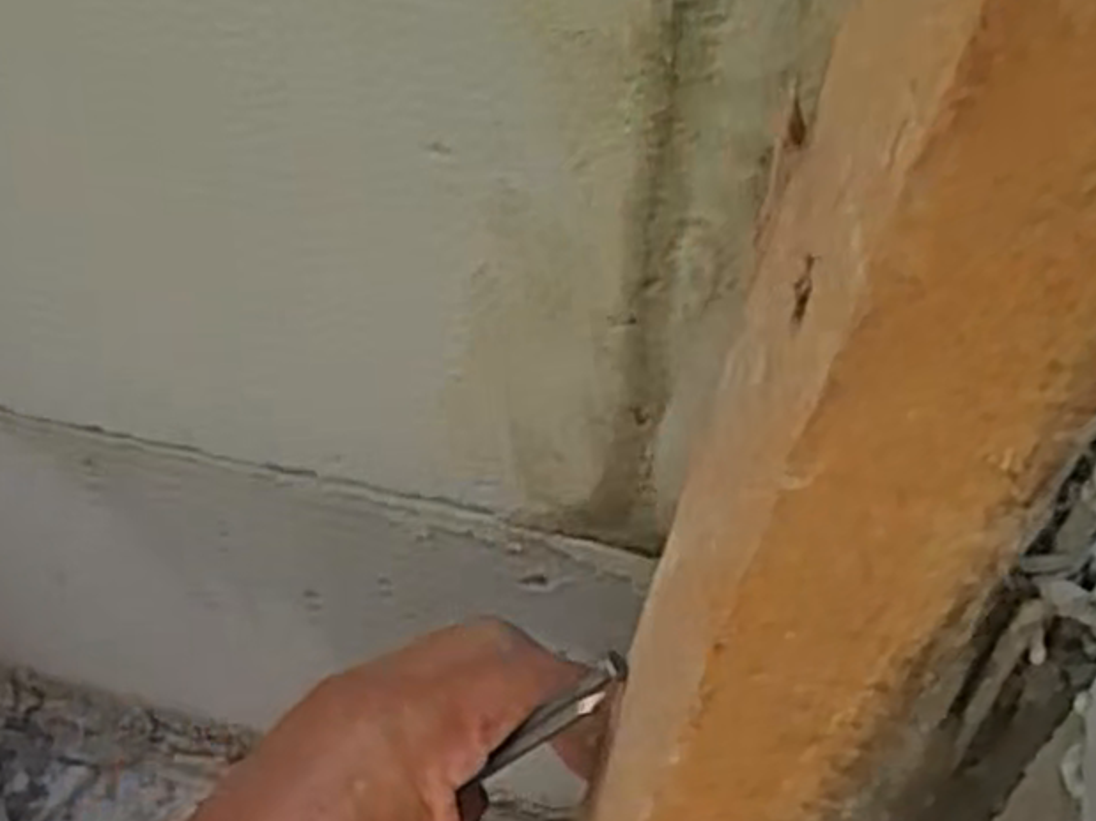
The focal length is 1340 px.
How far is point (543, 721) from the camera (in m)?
0.305
